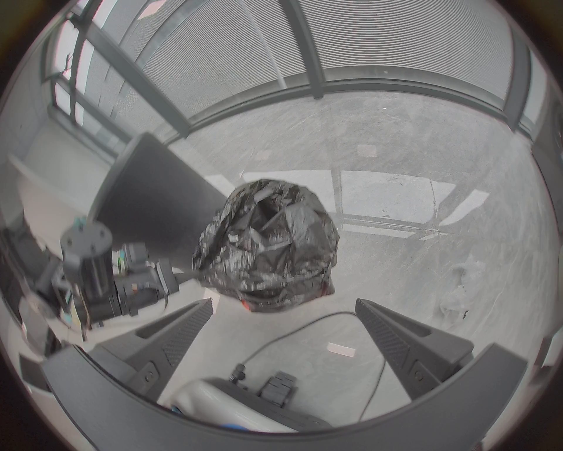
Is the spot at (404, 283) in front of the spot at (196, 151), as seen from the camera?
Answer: yes
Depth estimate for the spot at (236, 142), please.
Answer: 88.0 centimetres
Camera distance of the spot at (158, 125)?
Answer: 134.2 centimetres
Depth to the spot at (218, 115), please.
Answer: 115.6 centimetres
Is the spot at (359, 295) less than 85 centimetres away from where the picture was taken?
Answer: yes
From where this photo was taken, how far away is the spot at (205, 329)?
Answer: 47.3 centimetres
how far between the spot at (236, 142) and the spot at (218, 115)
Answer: 62.7 centimetres
